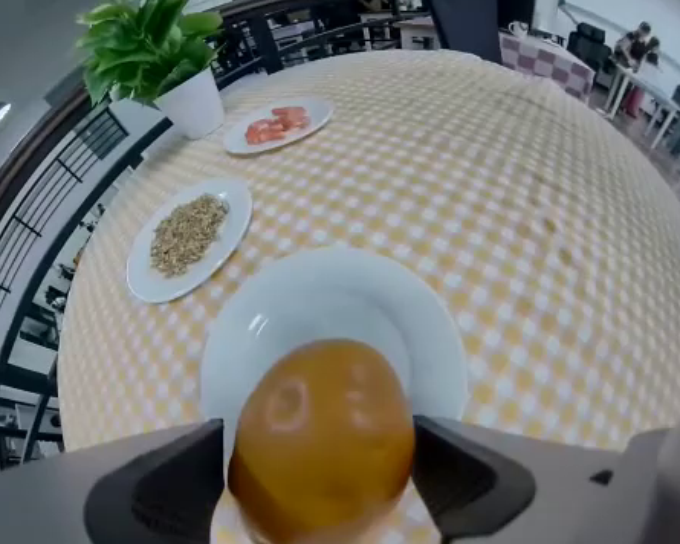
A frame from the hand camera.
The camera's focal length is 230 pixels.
please estimate depth for the point at <486, 242>
I need it in inches. Answer: about 6.3 inches
Which is further into the scene, the white plate at <338, 298> or the point at <300, 98>? Answer: the point at <300, 98>
Which one is less deep in the scene, the point at <289, 323> or the point at <433, 388>? Answer: the point at <433, 388>
Looking from the camera, how much further away is the point at <312, 121> than the point at <365, 407>, in inches? Answer: about 8.8 inches
Could you estimate how far the point at <451, 123> is from the camera, in inches? Answer: about 9.8 inches
